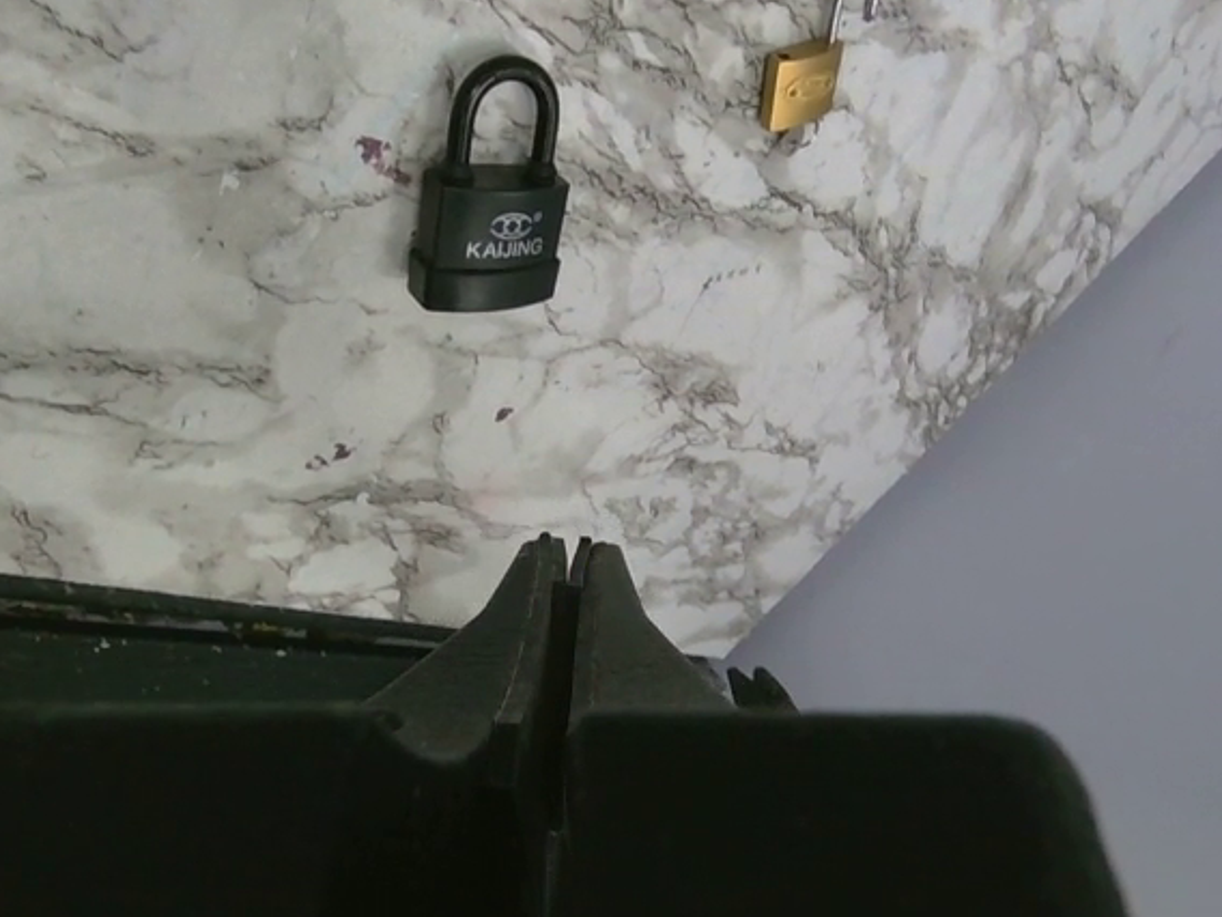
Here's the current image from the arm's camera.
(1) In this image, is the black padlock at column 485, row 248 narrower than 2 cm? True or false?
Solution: false
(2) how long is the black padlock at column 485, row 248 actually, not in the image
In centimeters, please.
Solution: 8.8 cm
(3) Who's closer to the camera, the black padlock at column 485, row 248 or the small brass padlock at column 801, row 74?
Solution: the black padlock
